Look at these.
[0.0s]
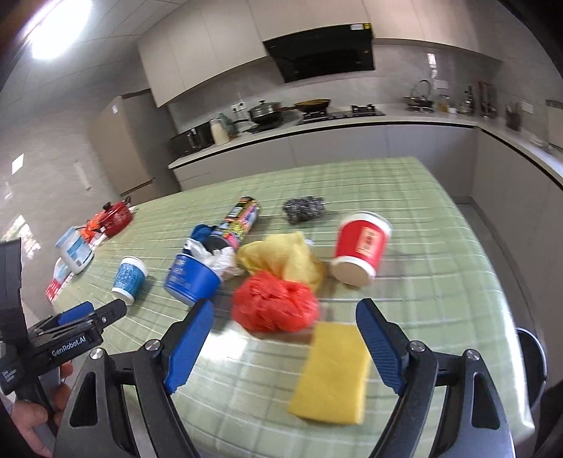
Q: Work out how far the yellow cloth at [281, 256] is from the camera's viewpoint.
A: 28 cm
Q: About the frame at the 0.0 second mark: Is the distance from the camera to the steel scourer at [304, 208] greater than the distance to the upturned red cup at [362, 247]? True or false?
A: True
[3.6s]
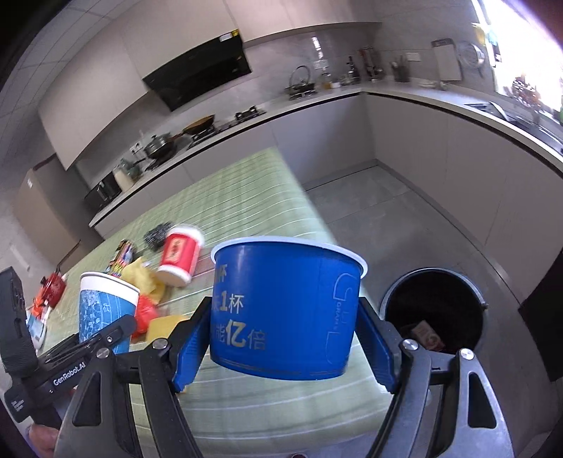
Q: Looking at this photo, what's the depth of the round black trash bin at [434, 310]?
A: 40 cm
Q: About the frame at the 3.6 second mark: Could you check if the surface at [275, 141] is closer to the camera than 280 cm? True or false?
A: True
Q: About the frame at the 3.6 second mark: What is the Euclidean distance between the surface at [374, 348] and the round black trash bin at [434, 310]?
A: 47 cm
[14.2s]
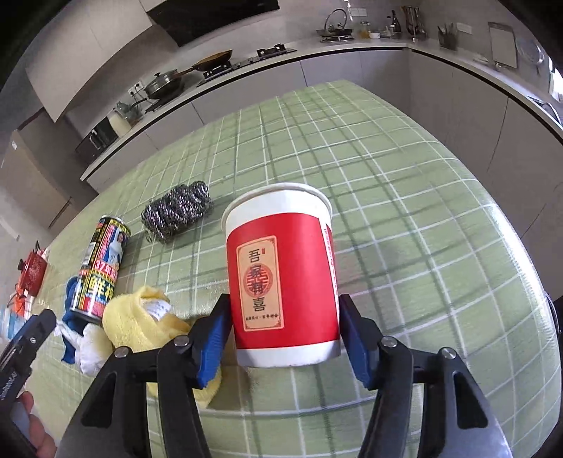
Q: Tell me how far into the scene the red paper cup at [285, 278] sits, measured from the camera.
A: 9 cm
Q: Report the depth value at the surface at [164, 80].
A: 118 cm
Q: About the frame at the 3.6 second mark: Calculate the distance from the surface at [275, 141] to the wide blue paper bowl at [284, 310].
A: 172 cm
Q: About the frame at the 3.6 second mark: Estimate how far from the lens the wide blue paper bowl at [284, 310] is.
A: 8 cm
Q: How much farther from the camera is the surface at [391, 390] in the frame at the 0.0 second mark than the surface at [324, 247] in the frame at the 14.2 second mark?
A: 5 cm
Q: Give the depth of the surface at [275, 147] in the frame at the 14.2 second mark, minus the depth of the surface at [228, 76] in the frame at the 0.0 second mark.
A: -148 cm
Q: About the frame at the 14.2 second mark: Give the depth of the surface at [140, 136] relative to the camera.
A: 123 cm
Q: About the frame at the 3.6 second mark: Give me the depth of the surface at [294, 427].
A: 12 cm
